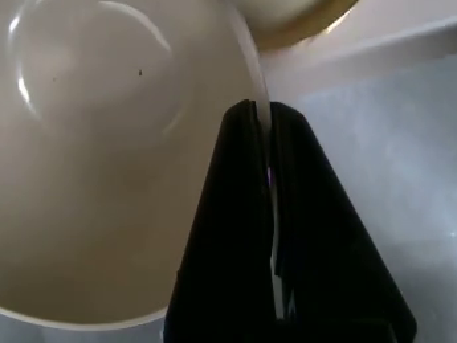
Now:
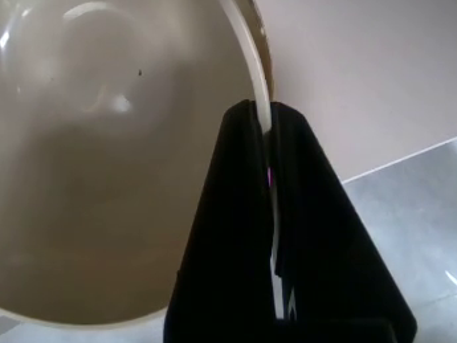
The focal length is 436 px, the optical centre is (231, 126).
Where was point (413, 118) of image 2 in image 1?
out of view
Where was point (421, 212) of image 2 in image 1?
[452, 155]
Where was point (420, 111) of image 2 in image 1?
out of view
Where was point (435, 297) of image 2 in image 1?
[450, 236]
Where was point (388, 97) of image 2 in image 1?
out of view
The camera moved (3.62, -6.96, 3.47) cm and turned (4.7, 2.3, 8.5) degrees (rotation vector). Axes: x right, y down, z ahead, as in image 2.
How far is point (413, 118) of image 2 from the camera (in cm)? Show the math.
In image 1: out of view, so can't triangulate
Depth ≈ 18.9 cm
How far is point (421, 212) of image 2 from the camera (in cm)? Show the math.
In image 1: (452, 155)
Lens distortion: small
Corrected for the turn = (452, 155) rotated by (-4.7, -2.3, -8.5) degrees = (436, 159)
Disparity in y = 159 - 212 = -53 px
Pixels from centre = 159 - 126 = 33 px
Depth = (focal length × move down - pixels from centre × move ahead) / disparity = (436 × (-6.96) - 33 × 3.47) / (-53) = (-3034.56 - 114.51) / (-53) = -3149.07 / (-53) = 59.4 cm
